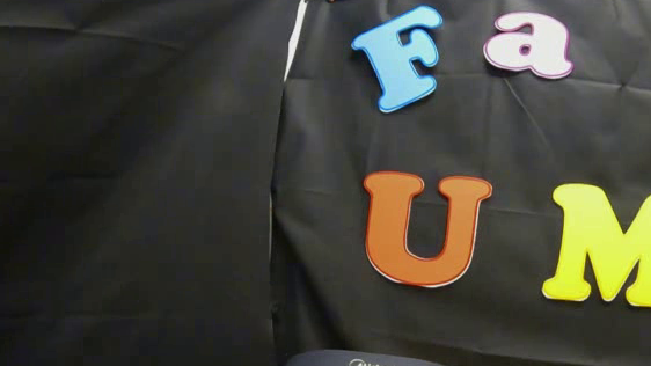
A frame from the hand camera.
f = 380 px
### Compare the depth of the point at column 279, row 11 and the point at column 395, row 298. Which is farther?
the point at column 279, row 11

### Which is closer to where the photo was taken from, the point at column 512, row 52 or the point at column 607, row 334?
the point at column 607, row 334

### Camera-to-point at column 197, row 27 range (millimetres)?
844 millimeters

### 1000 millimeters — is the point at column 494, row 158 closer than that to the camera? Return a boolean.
true

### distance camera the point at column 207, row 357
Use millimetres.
823 millimeters

